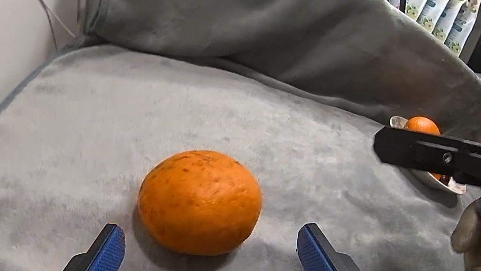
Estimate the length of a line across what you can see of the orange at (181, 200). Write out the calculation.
True size ≈ 6.7 cm
Edge pixels: (138, 194), (260, 211)
Size in pixels = √((260 − 138)² + (211 − 194)²) = 123 px
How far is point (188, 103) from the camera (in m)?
0.28
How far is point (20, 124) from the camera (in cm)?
19.5
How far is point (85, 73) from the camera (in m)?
0.28
